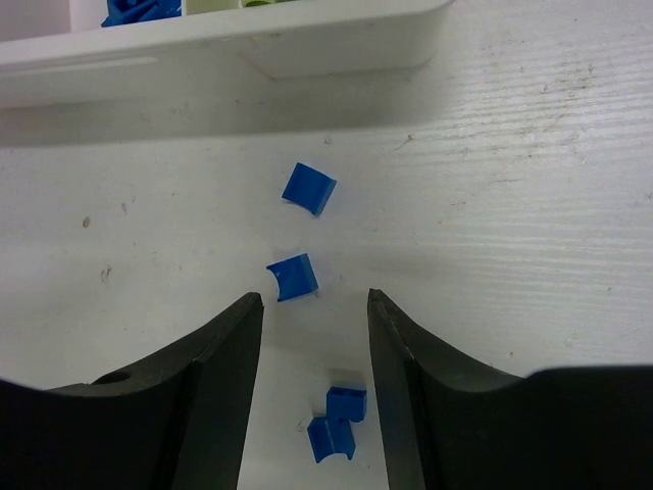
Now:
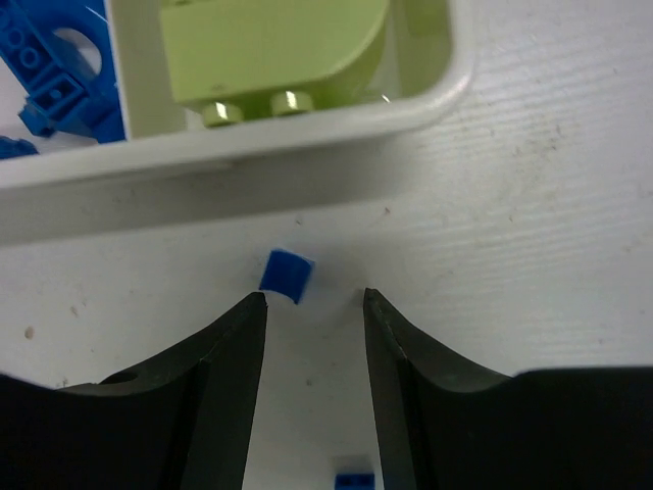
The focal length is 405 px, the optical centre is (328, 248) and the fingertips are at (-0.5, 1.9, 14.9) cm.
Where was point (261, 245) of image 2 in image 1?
[289, 160]
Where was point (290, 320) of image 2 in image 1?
[307, 232]
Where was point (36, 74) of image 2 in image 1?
out of view
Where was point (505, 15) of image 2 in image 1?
out of view
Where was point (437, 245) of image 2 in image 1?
[455, 174]
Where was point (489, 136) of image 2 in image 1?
[518, 72]
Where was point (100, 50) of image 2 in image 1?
out of view
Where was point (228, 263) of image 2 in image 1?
[257, 174]
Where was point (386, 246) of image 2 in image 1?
[405, 171]
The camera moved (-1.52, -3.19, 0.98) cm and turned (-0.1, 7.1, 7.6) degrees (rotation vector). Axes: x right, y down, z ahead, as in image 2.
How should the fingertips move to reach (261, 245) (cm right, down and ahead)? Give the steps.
Match in image 1: (289, 160)
Lens distortion: small
Corrected for the turn = (289, 160) rotated by (0.1, -7.1, -7.6) degrees = (226, 167)
Shift in y = 167 − 245 = -78 px
Pixels from centre = 167 − 248 = -81 px
Depth = (focal length × move down − pixels from centre × move ahead) / shift = (405 × (-3.19) − (-81) × 0.98) / (-78) = (-1291.95 − (-79.38)) / (-78) = -1212.57 / (-78) = 15.5 cm
Right of the camera = (x − centre x) × depth / focal length = (261 − 328) × 15.5 / 405 = -2.6 cm
Down from the camera = (y − centre y) × depth / focal length = (245 − 248) × 15.5 / 405 = -0.1 cm
Offset = (right, down, depth) − fingertips = (-2.6, -0.1, 15.5) − (-0.5, 1.9, 14.9) = (-2.1, -2.0, 0.6) cm
Is that point where the fingertips would close? no
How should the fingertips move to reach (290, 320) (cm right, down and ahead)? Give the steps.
Match in image 1: (307, 232)
Lens distortion: small
Corrected for the turn = (307, 232) rotated by (0.1, -7.1, -7.6) degrees = (254, 237)
Shift in y = 237 − 320 = -83 px
Pixels from centre = 237 − 248 = -11 px
Depth = (focal length × move down − pixels from centre × move ahead) / shift = (405 × (-3.19) − (-11) × 0.98) / (-83) = (-1291.95 − (-10.78)) / (-83) = -1281.17 / (-83) = 15.4 cm
Right of the camera = (x − centre x) × depth / focal length = (290 − 328) × 15.4 / 405 = -1.4 cm
Down from the camera = (y − centre y) × depth / focal length = (320 − 248) × 15.4 / 405 = 2.7 cm
Offset = (right, down, depth) − fingertips = (-1.4, 2.7, 15.4) − (-0.5, 1.9, 14.9) = (-0.9, 0.8, 0.5) cm
Is that point where the fingertips would close? yes
